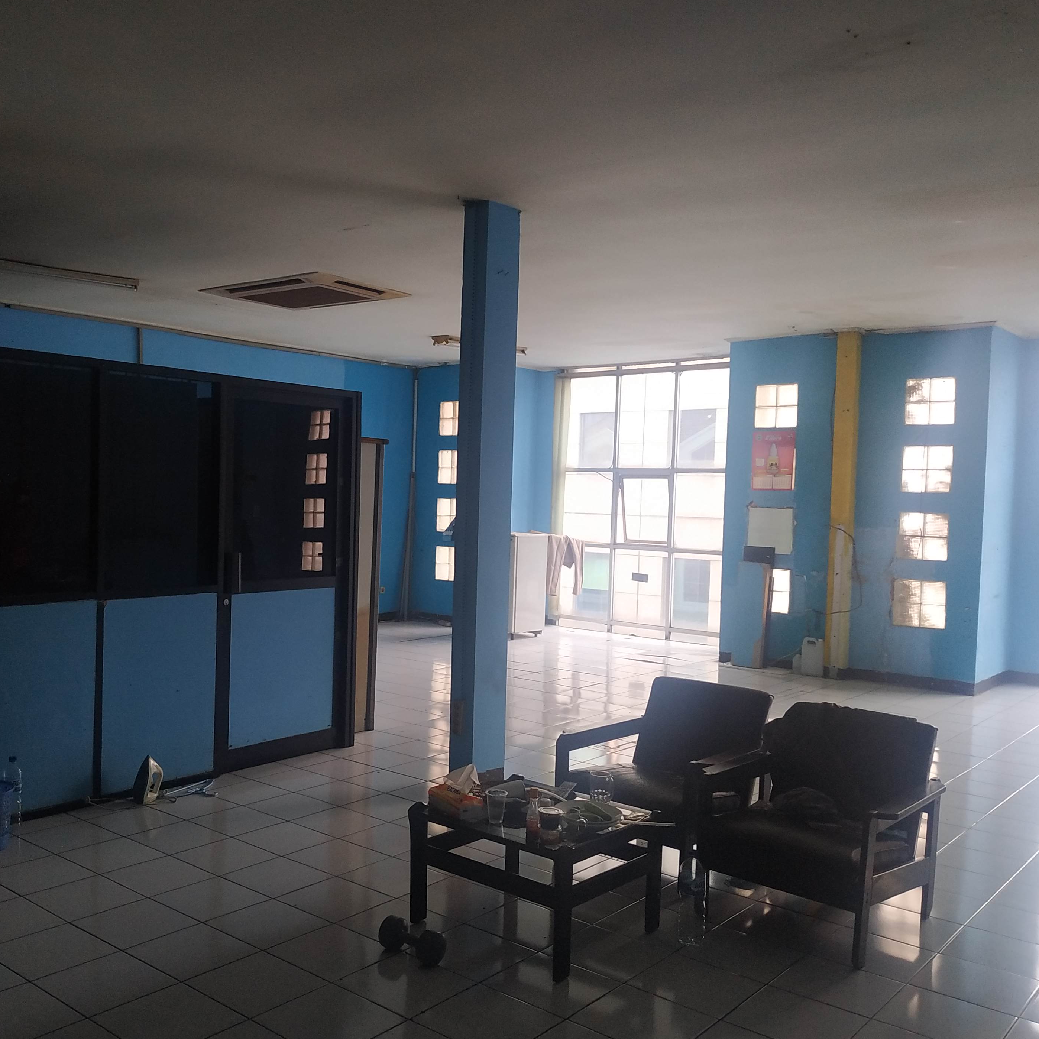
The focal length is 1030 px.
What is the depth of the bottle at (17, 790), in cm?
441.3
